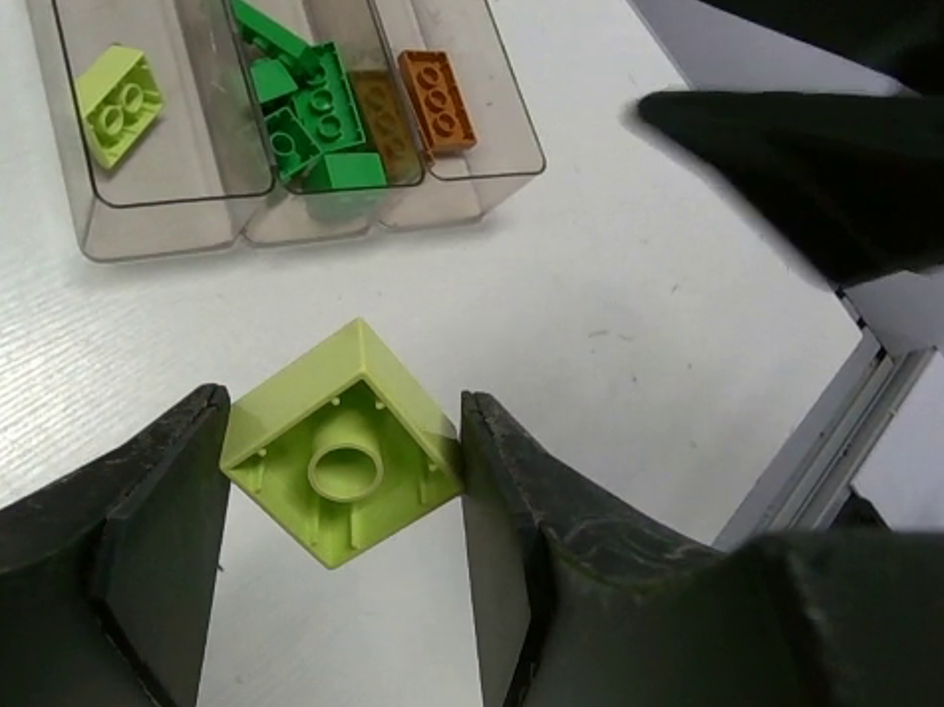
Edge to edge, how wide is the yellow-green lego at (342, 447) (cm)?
My estimate is 3.7 cm.
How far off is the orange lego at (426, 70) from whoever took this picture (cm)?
Somewhere near 47.2 cm.
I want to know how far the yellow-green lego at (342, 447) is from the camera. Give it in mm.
I'd say 137 mm.
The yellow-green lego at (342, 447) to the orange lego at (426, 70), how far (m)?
Just about 0.380 m.
